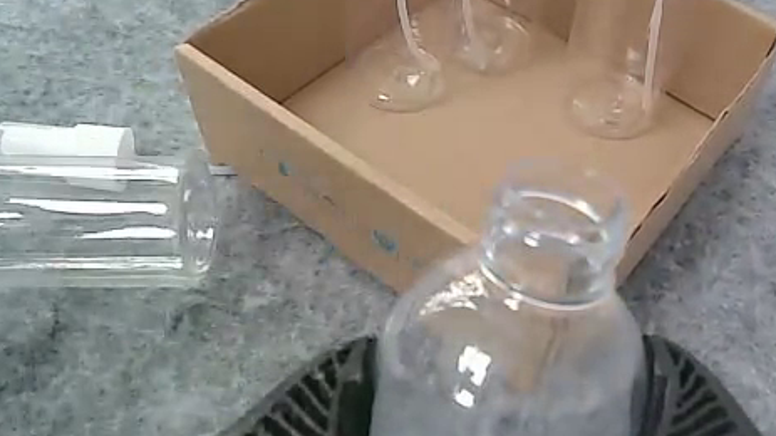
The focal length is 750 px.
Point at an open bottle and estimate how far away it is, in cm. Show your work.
Location: (505, 306)
Edge pixels: (378, 382), (629, 434)
Span in pixels = sqrt((629 - 378)^2 + (434 - 382)^2) = 256 px
True span: about 4.1 cm
Distance = focal length * true span / span in pixels = 750 * 4.1 / 256 = 12.0 cm
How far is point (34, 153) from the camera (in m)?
0.26
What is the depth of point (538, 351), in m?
0.12
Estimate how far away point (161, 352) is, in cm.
24.0
